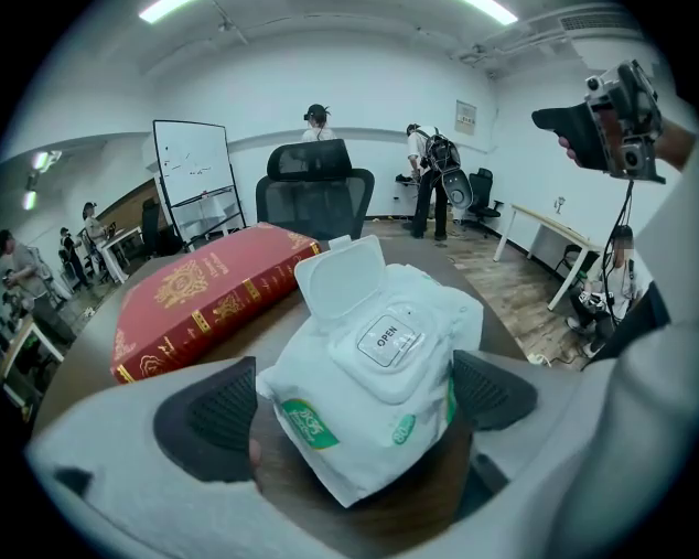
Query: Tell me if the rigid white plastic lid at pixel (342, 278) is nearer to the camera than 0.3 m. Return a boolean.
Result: True
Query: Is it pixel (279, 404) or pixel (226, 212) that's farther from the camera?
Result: Pixel (226, 212).
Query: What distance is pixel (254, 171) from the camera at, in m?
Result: Around 2.123 m.
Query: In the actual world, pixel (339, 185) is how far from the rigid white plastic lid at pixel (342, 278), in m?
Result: Around 0.640 m.
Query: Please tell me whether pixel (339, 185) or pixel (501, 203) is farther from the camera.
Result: Pixel (501, 203).
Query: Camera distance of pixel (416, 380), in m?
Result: Around 0.090 m.
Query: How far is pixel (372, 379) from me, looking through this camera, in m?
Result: Around 0.093 m.
